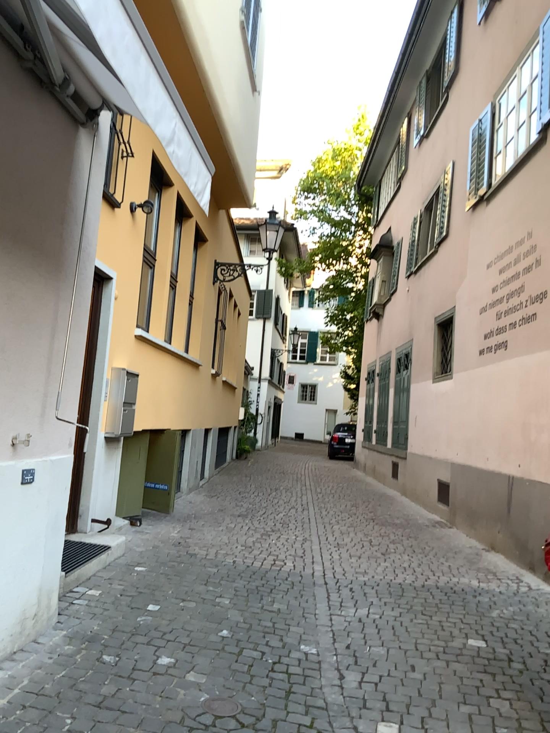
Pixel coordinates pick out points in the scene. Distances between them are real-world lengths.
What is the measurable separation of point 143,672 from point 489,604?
2813 mm

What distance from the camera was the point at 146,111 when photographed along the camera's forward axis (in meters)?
2.30

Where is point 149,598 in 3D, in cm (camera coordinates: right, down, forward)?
(-84, 162, 411)

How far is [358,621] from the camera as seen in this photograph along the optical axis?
4199mm

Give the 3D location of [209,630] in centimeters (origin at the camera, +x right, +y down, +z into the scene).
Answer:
(-40, 167, 375)

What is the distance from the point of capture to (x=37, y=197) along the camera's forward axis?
10.0 ft

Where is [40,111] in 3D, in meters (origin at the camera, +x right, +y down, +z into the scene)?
(-1.15, -1.21, 2.99)

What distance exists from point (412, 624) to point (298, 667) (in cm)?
116

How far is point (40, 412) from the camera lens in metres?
3.22

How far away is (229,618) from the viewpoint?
398 centimetres

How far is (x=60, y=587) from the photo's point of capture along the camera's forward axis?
3963 mm

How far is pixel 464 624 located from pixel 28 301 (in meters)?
3.55

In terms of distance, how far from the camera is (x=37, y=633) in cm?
329

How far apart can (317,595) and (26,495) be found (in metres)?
2.45

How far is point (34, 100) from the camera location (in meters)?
2.93

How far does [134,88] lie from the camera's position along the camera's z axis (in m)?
2.14
